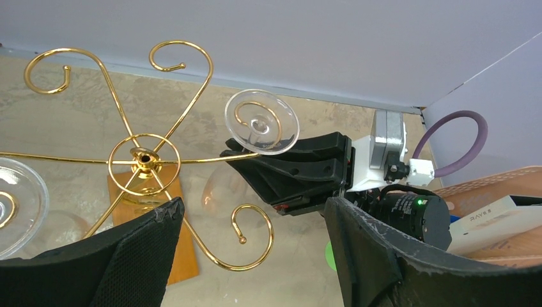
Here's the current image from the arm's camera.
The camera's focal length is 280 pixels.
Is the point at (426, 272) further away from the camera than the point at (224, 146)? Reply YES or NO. NO
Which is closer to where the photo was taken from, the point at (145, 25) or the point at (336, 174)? the point at (336, 174)
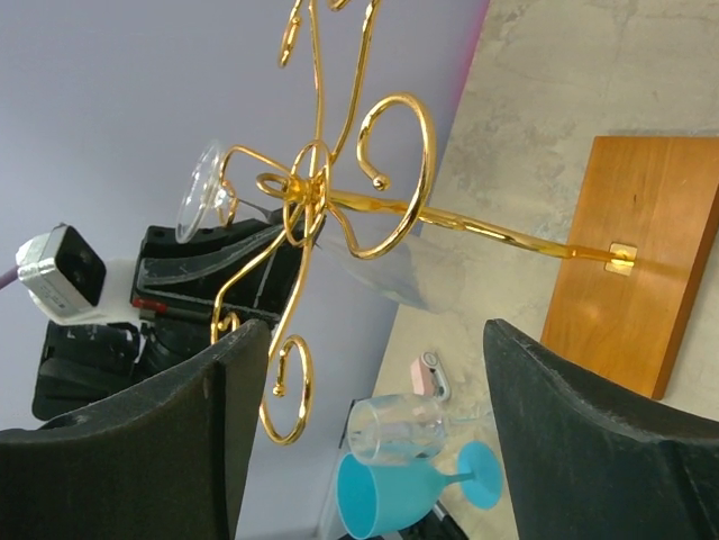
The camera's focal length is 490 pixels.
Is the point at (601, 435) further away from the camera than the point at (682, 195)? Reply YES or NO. NO
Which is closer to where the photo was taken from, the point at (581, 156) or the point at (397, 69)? the point at (581, 156)
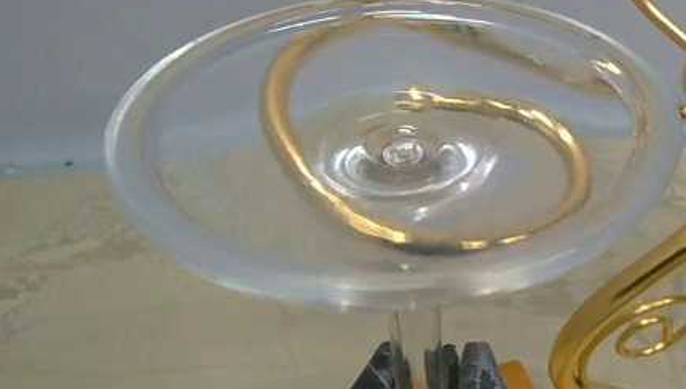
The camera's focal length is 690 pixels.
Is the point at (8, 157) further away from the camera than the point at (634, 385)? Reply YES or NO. YES
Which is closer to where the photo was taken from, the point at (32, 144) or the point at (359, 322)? the point at (359, 322)
